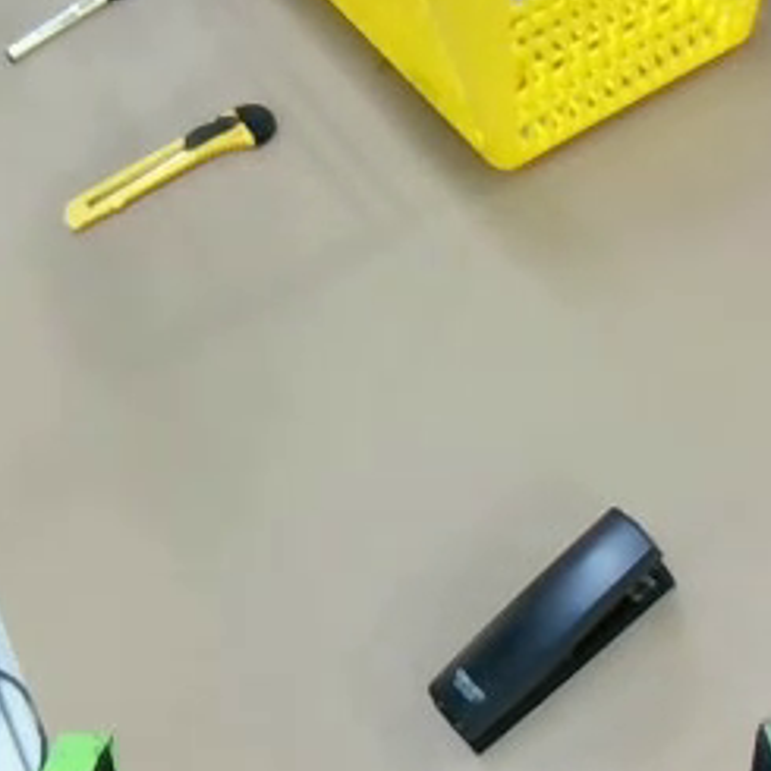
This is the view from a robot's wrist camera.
**Where is the black stapler located with respect to the camera? Answer as x, y, z in cm, with axes x right, y down, z forward.**
7.5, 7.4, 46.0

